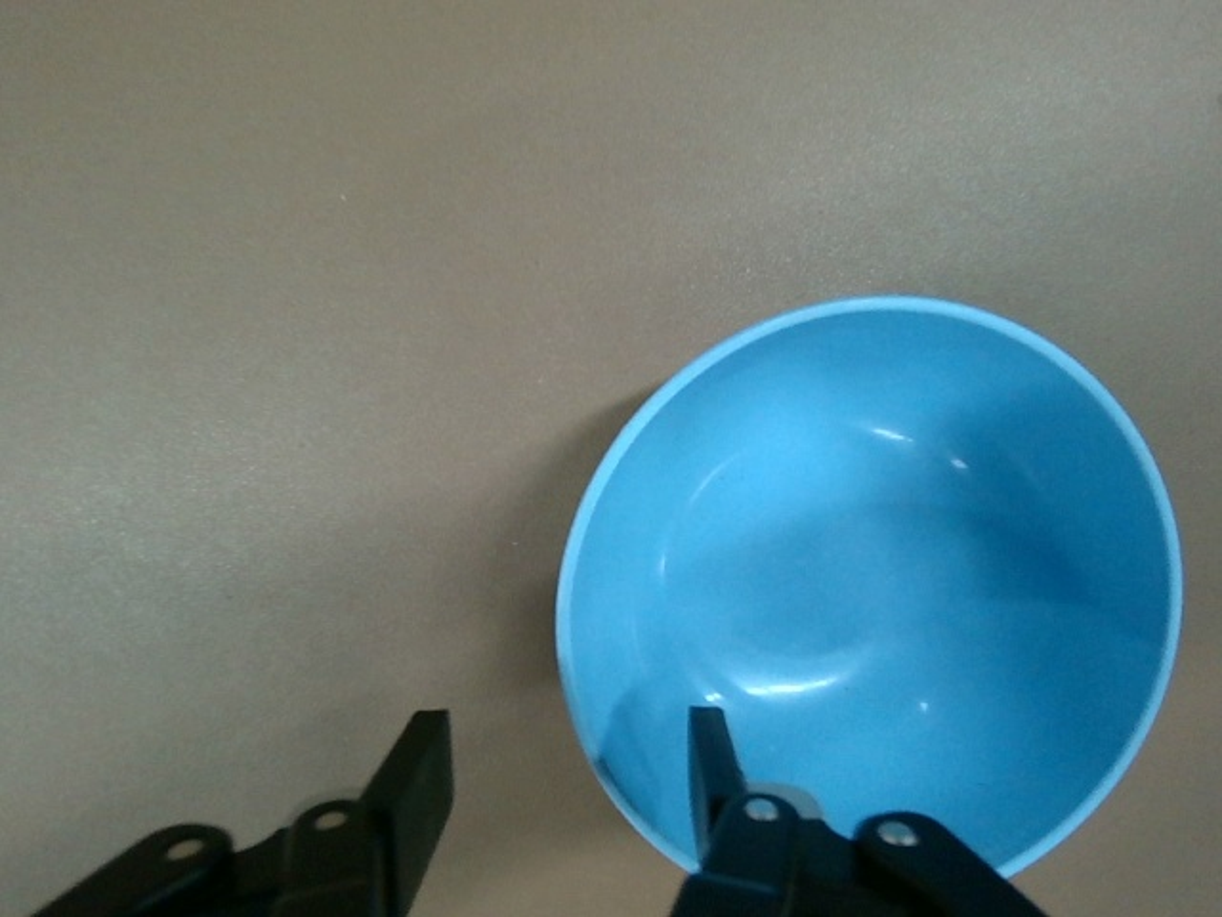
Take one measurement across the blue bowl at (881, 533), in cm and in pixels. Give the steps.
Real size ≈ 13.3 cm
Opposite edges: (560, 578), (1181, 589)
Apparent size = √((1181 − 560)² + (589 − 578)²) = 621 px
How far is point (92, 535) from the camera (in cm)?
19.7
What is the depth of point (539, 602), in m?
0.205
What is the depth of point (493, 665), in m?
0.206
